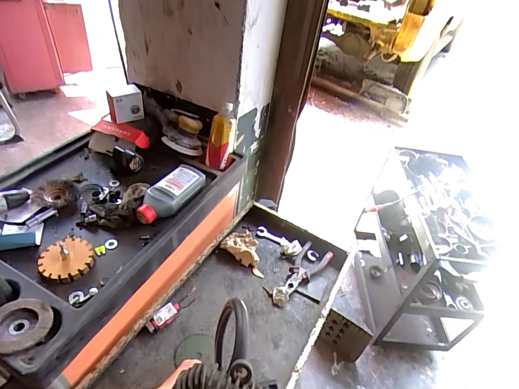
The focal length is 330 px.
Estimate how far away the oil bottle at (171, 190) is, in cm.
75.4
